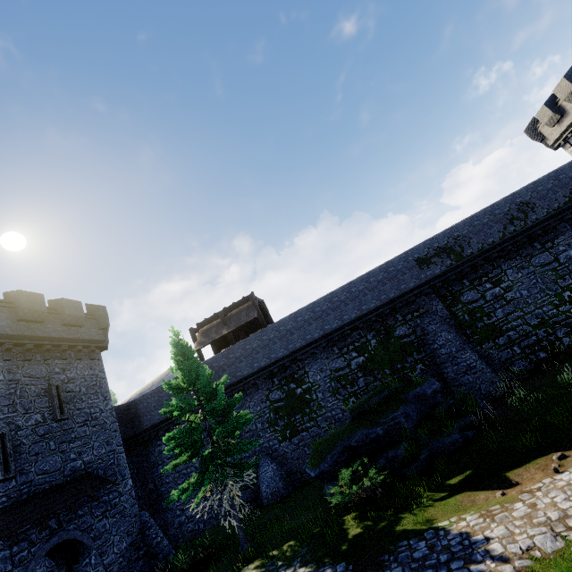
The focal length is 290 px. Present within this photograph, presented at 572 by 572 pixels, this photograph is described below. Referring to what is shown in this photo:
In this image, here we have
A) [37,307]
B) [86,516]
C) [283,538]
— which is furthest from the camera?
[37,307]

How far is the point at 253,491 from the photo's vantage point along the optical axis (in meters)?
19.9

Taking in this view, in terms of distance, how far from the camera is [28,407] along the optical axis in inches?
579

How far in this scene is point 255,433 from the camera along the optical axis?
20.7m

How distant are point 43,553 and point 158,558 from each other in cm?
644

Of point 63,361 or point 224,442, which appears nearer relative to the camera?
point 224,442

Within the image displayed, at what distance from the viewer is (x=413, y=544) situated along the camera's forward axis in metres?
8.02

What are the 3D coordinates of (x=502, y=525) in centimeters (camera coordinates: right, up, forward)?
(539, -597, 712)

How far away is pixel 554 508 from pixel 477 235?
16.7 meters

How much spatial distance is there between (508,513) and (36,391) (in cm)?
2083

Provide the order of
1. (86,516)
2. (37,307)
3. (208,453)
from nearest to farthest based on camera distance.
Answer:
(208,453) → (86,516) → (37,307)

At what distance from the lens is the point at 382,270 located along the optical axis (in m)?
20.6

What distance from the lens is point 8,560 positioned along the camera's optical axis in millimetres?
11391

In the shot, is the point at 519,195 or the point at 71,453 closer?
the point at 71,453

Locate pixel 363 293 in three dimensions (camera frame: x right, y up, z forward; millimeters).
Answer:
(5554, -546, 20547)

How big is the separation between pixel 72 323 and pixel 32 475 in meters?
8.57

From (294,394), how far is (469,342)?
40.1 ft

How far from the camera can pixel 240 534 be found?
41.5ft

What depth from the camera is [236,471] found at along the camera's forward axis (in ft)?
45.2

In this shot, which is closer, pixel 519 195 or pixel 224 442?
pixel 224 442

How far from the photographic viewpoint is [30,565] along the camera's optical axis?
1184cm

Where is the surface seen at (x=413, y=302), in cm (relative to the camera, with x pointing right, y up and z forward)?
(885, -115, 1988)

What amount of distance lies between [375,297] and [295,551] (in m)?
14.6
